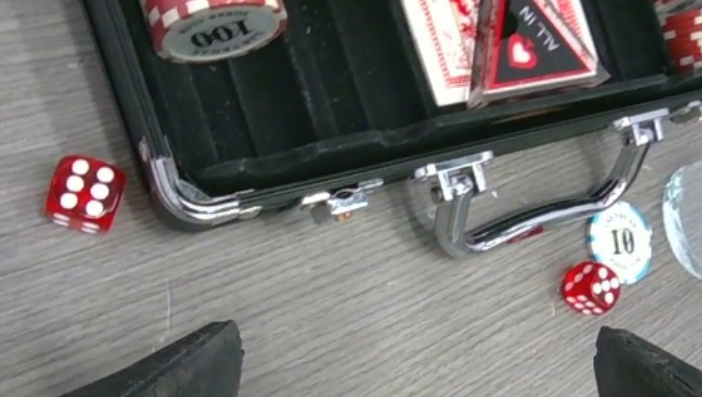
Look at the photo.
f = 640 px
- far object pixel (x=423, y=110) vs pixel (x=613, y=241): Pixel (x=613, y=241).
- pixel (x=353, y=295) / pixel (x=476, y=207) distance: 0.07 m.
- 3D distance between pixel (x=339, y=226) and pixel (x=699, y=161): 0.22 m.
- pixel (x=692, y=133)/pixel (x=353, y=295) farther from lens: Pixel (x=692, y=133).
- nearest pick (pixel (x=699, y=161), pixel (x=339, y=226)): Pixel (x=339, y=226).
- pixel (x=476, y=207) observed depth: 0.26 m.
- pixel (x=613, y=241)–pixel (x=423, y=110) distance: 0.12 m.
